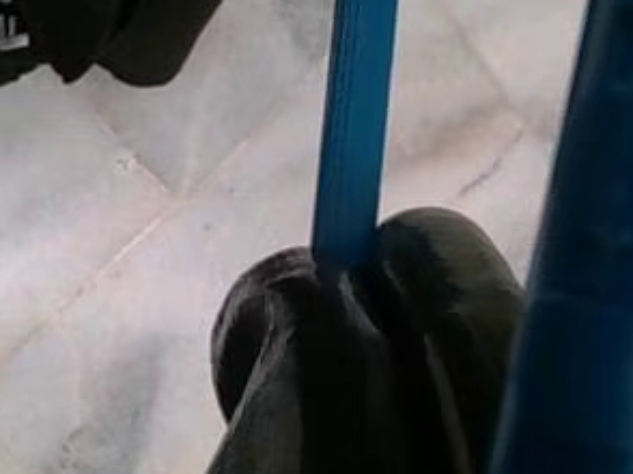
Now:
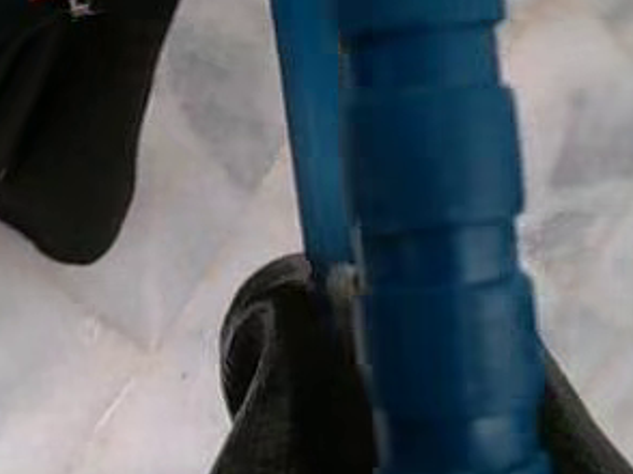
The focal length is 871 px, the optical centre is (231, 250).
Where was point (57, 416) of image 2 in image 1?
[77, 240]
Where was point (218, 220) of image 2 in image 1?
[273, 82]
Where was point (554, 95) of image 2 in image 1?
out of view
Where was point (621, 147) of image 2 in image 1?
out of view
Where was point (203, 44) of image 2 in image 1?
out of view
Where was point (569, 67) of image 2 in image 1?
out of view
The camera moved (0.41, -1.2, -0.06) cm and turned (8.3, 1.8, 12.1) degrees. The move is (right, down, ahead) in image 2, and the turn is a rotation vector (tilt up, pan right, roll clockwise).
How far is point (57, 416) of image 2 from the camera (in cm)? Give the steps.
Match in image 1: (77, 240)
Lens distortion: small
With the camera's turn undone = (77, 240) rotated by (-8.3, -1.8, -12.1) degrees = (62, 402)
Parallax in y = 402 - 416 = -14 px
Pixels from centre = 402 - 250 = 152 px
Depth = (focal length * move down - pixels from centre * move ahead) / parallax = (871 * (-1.2) - 152 * (-0.06)) / (-14) = (-1045.2 - (-9.12)) / (-14) = -1036.08 / (-14) = 74.0 cm
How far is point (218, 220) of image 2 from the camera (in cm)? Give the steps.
Match in image 1: (273, 82)
Lens distortion: small
With the camera's turn undone = (273, 82) rotated by (-8.3, -1.8, -12.1) degrees = (223, 207)
Parallax in y = 207 - 220 = -13 px
Pixels from centre = 207 - 250 = -43 px
Depth = (focal length * move down - pixels from centre * move ahead) / parallax = (871 * (-1.2) - (-43) * (-0.06)) / (-13) = (-1045.2 - 2.58) / (-13) = -1047.78 / (-13) = 80.6 cm
